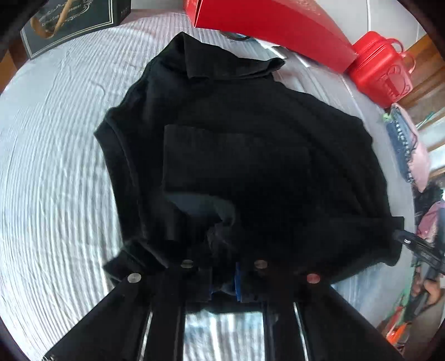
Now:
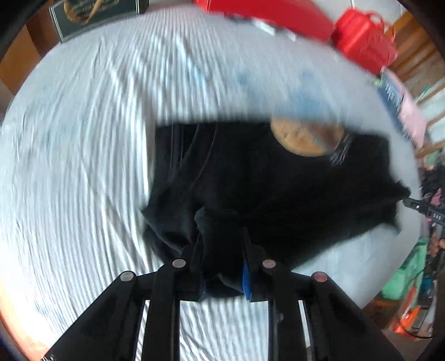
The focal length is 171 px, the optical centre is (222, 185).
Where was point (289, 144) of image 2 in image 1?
hidden
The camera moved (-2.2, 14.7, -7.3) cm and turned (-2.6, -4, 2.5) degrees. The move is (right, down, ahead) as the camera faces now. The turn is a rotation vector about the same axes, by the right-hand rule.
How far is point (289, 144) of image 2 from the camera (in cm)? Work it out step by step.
Match in image 1: hidden, so can't triangulate
Depth by eye ≈ 21.3 cm
